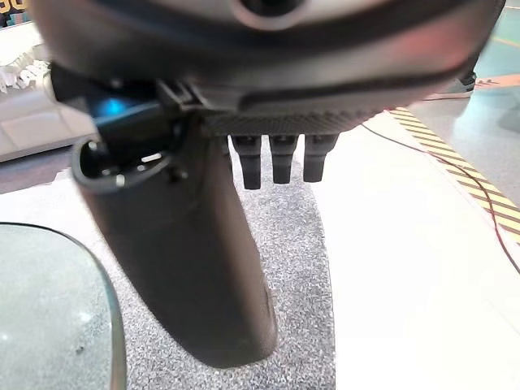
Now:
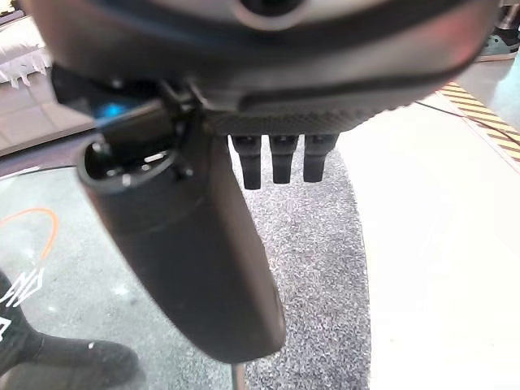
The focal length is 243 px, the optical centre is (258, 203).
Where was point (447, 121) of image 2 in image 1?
[409, 157]
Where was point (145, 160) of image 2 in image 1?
on the gripper
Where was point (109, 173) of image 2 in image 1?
on the gripper
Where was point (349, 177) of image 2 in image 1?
[318, 210]
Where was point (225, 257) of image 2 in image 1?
on the gripper
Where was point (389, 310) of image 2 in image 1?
[354, 360]
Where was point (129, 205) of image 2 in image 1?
on the gripper
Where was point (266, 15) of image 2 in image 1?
on the gripper
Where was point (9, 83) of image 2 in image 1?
out of view
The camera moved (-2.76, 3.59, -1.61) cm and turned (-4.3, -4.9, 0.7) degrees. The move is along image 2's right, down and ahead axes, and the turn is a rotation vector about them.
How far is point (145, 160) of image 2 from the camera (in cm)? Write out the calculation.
In image 1: it moves with the camera, so can't triangulate
Estimated depth ≈ 5.3 cm
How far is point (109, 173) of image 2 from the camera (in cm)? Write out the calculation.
In image 1: it moves with the camera, so can't triangulate
Estimated depth ≈ 5.4 cm
